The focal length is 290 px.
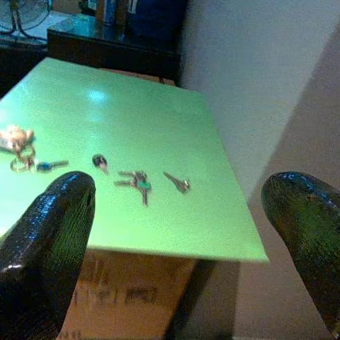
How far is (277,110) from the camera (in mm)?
425

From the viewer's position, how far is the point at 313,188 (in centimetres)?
8.2

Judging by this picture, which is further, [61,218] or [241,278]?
[241,278]

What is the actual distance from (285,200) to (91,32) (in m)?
1.238

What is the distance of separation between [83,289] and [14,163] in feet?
0.695

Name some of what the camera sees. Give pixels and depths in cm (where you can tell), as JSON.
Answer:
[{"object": "small dark key", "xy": [101, 162], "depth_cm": 46.5}, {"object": "grey wall", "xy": [255, 84]}, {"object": "green tag", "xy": [145, 185], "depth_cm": 45.1}, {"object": "single loose key", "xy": [179, 184], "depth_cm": 47.6}, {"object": "pale fob", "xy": [13, 142], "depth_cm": 43.1}]

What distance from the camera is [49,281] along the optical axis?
0.210ft

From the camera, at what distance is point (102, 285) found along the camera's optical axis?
1.326ft

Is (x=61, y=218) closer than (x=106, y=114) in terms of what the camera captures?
Yes

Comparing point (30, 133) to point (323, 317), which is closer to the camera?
point (323, 317)

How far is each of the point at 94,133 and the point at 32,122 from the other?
11.4 cm

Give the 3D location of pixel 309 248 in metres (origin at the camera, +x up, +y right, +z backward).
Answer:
(-0.022, 0.040, -0.082)

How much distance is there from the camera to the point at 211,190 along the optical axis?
48.7 centimetres

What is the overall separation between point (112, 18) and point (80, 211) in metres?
1.456

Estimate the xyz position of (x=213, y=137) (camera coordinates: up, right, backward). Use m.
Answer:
(0.073, 0.097, -0.639)

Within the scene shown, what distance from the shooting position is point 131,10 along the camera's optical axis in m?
1.226

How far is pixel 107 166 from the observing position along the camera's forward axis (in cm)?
46.8

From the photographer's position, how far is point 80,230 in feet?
0.278
